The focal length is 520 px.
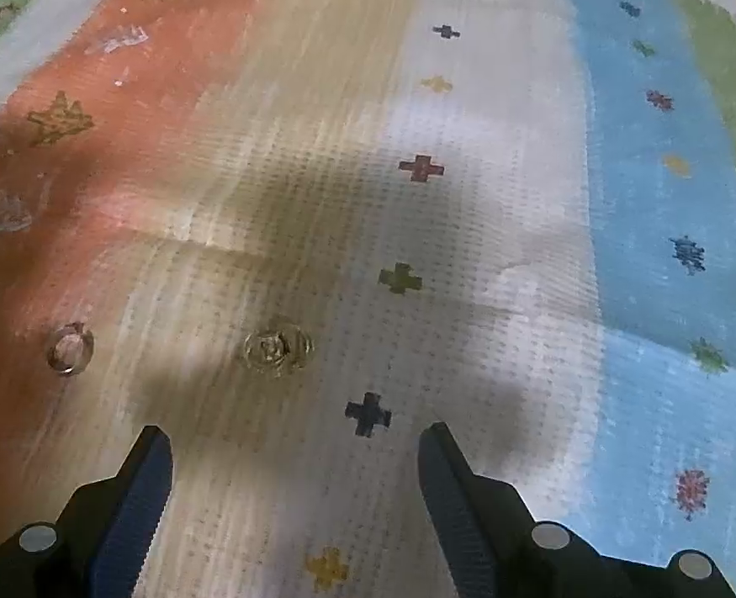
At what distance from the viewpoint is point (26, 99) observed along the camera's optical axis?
0.233 m

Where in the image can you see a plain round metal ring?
(70, 350)

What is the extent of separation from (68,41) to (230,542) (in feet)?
0.984

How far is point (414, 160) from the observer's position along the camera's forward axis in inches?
9.04

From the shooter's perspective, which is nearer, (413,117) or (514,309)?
(514,309)

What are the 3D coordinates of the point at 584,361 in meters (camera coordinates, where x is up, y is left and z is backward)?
(-0.024, -0.086, -0.192)

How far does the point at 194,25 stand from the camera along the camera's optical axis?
0.265 m

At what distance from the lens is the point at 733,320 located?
0.685ft

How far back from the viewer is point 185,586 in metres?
0.149

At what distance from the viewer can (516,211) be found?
22.1cm

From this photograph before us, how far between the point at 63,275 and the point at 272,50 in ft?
0.532

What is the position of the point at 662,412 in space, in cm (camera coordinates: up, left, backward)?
(-4.5, -12.3, -18.6)

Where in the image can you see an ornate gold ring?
(277, 348)

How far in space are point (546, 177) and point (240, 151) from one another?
14.3 cm

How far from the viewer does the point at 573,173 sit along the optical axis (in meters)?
0.235

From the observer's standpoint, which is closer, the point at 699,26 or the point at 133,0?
the point at 133,0

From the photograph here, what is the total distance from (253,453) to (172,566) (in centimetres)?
5.1

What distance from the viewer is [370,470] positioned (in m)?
0.172

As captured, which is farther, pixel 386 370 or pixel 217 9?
pixel 217 9
